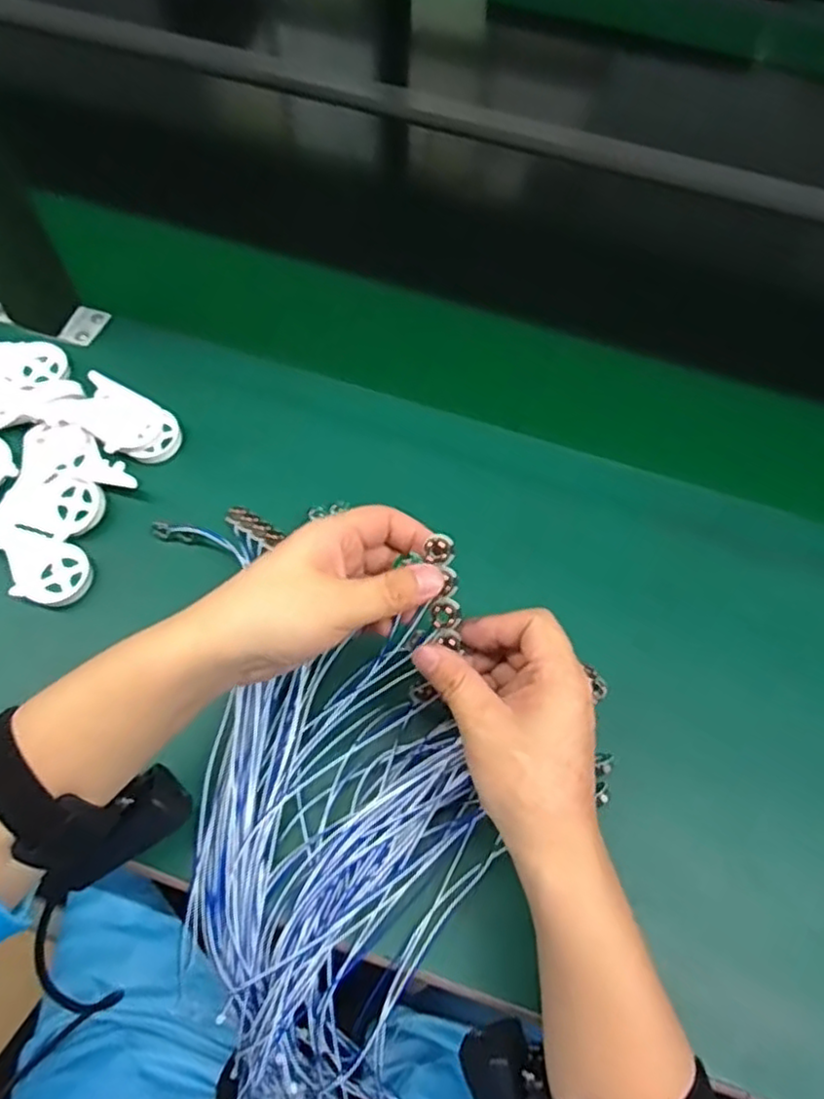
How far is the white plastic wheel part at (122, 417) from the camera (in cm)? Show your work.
Opposite edges: (79, 400), (178, 452)
Real span ≈ 8.8 cm
Span in the image = sqrt((178 - 79)^2 + (452 - 400)^2) = 112 px
Focal length ≈ 690 px
Depth = focal length * real span / span in the image = 690 * 8.8 / 112 = 54.2 cm
